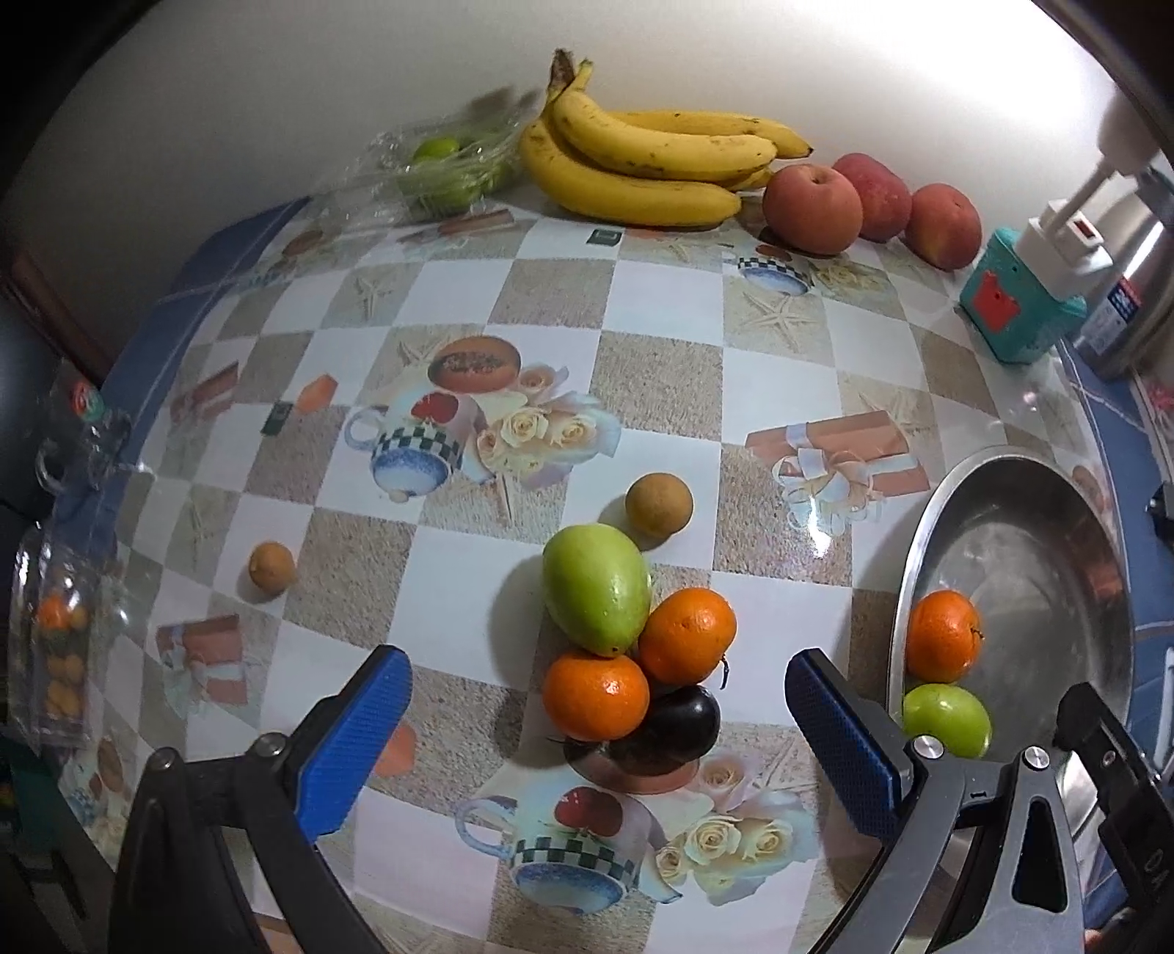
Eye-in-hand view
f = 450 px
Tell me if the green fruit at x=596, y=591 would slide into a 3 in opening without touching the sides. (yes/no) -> Yes
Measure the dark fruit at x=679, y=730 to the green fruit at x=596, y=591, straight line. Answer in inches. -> 2 in
